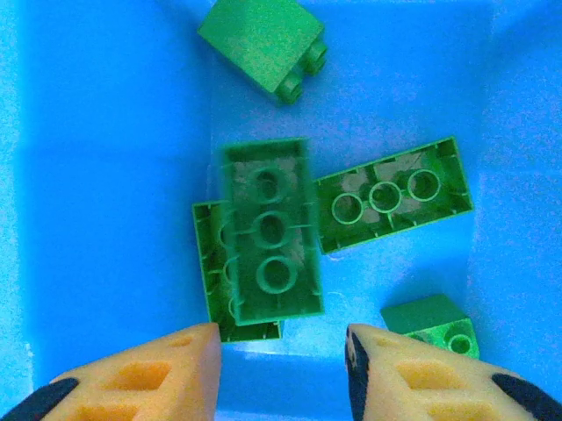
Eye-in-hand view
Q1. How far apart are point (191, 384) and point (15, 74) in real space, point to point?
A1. ~0.066 m

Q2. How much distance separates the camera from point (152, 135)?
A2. I'd estimate 0.111 m.

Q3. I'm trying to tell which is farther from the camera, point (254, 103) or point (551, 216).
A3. Point (254, 103) is further.

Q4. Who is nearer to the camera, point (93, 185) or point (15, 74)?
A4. It's point (15, 74).

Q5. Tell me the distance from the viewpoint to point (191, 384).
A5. I'd say 0.067 m.

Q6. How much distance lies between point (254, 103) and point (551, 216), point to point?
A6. I get 0.124 m.

